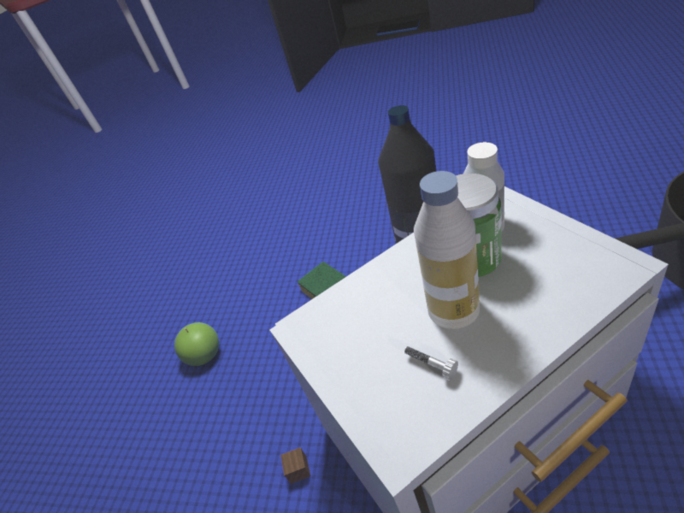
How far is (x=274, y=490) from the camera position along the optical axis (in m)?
0.641

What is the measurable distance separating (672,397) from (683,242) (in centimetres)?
22.2

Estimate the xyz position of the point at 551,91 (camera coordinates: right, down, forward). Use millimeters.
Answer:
(545, -430, 1218)

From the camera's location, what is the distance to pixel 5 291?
3.769 feet

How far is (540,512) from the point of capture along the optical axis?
0.488 meters

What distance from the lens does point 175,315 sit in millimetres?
940

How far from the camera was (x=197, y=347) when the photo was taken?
788 mm

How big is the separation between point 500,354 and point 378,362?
0.115 meters

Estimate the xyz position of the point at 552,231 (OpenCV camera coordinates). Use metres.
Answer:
(0.239, -0.029, 0.532)

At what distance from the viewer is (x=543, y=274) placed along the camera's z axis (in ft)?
1.613

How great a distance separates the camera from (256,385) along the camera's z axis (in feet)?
2.538

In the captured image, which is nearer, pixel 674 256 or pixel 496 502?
pixel 496 502

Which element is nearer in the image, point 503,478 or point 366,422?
point 366,422

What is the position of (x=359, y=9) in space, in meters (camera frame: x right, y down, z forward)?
(0.070, -0.986, 1.876)

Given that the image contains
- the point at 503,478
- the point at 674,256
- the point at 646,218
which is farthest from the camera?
the point at 646,218

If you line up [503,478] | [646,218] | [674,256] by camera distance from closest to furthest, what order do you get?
[503,478] → [674,256] → [646,218]

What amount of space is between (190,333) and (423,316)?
0.467 metres

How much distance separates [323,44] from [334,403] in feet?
5.077

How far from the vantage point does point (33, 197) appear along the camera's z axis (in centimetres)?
149.9

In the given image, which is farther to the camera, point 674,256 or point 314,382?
point 674,256

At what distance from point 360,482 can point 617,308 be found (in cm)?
38.8

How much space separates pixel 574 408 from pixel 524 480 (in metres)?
0.103

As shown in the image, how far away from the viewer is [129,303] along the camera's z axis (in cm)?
100.1
